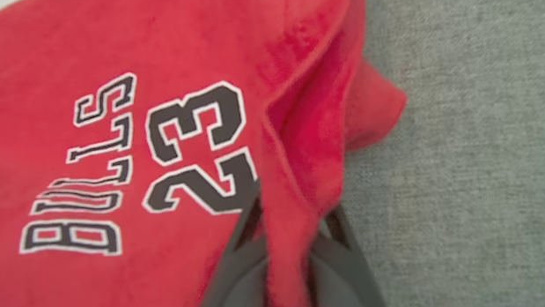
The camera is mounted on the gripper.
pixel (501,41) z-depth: 11.4 centimetres
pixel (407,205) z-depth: 11.0 centimetres
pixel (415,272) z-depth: 10.6 centimetres
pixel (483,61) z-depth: 11.4 centimetres
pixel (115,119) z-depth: 14.4 centimetres
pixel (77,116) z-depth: 15.1 centimetres
